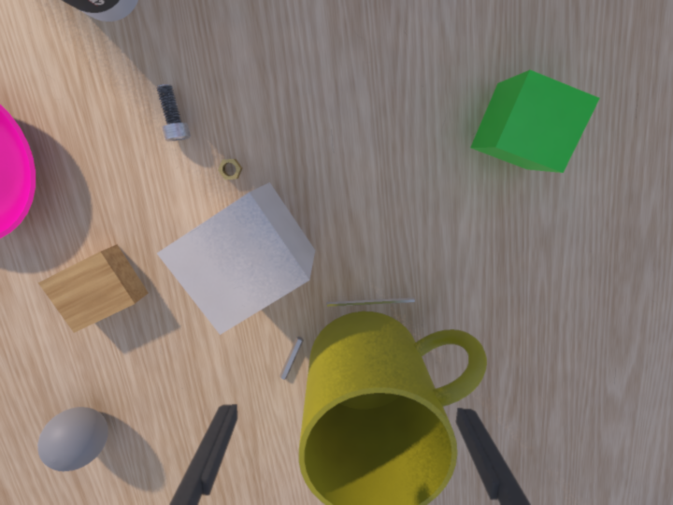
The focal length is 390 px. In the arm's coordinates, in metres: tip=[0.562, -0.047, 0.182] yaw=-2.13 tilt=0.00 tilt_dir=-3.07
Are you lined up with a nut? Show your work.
Nut: at (223, 171)
Going straight down, the gripper lands at: (340, 276)
Error right in the picture ≈ -0.078 m
Error up in the picture ≈ 0.072 m
Picture right, in the arm's axes = (cos(yaw), sin(yaw)) = (cos(-2.13), sin(-2.13)) = (-0.531, -0.848)
Picture up, in the arm's axes = (-sin(yaw), cos(yaw)) = (0.848, -0.531)
Move = error right × picture right + error up × picture up = -0.078 × (-0.531, -0.848) + 0.072 × (0.848, -0.531) = (0.102, 0.028) m
Goal = tip + move = (0.562, -0.047) + (0.102, 0.028) = (0.664, -0.019) m
Length of the move = √(0.102² + 0.028²) = 0.106 m
Lined up (within 0.02 m)? 0.106 ≥ 0.02, so no
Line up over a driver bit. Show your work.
Driver bit: at (370, 302)
Going straight down, the gripper lands at: (340, 276)
Error right in the picture ≈ 0.022 m
Error up in the picture ≈ -0.018 m
Picture right, in the arm's axes = (cos(yaw), sin(yaw)) = (cos(-2.13), sin(-2.13)) = (-0.531, -0.848)
Picture up, in the arm's axes = (-sin(yaw), cos(yaw)) = (0.848, -0.531)
Move = error right × picture right + error up × picture up = 0.022 × (-0.531, -0.848) + (-0.018) × (0.848, -0.531) = (-0.027, -0.009) m
Goal = tip + move = (0.562, -0.047) + (-0.027, -0.009) = (0.535, -0.056) m
Length of the move = √((-0.027)² + (-0.009)²) = 0.028 m
Lined up before moving (within 0.02 m)? 0.028 ≥ 0.02, so no
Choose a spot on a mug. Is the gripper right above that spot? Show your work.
Mug: at (380, 427)
Going straight down, the gripper lands at: (340, 276)
Error right in the picture ≈ 0.031 m
Error up in the picture ≈ -0.104 m
Picture right, in the arm's axes = (cos(yaw), sin(yaw)) = (cos(-2.13), sin(-2.13)) = (-0.531, -0.848)
Picture up, in the arm's axes = (-sin(yaw), cos(yaw)) = (0.848, -0.531)
Move = error right × picture right + error up × picture up = 0.031 × (-0.531, -0.848) + (-0.104) × (0.848, -0.531) = (-0.105, 0.029) m
Goal = tip + move = (0.562, -0.047) + (-0.105, 0.029) = (0.457, -0.018) m
Length of the move = √((-0.105)² + 0.029²) = 0.109 m
Lined up (within 0.02 m)? 0.109 ≥ 0.02, so no
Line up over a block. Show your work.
Block: at (241, 258)
Going straight down, the gripper lands at: (340, 276)
Error right in the picture ≈ -0.055 m
Error up in the picture ≈ 0.031 m
Picture right, in the arm's axes = (cos(yaw), sin(yaw)) = (cos(-2.13), sin(-2.13)) = (-0.531, -0.848)
Picture up, in the arm's axes = (-sin(yaw), cos(yaw)) = (0.848, -0.531)
Move = error right × picture right + error up × picture up = -0.055 × (-0.531, -0.848) + 0.031 × (0.848, -0.531) = (0.055, 0.030) m
Goal = tip + move = (0.562, -0.047) + (0.055, 0.030) = (0.617, -0.017) m
Length of the move = √(0.055² + 0.030²) = 0.063 m
Lined up before moving (within 0.02 m)? 0.063 ≥ 0.02, so no
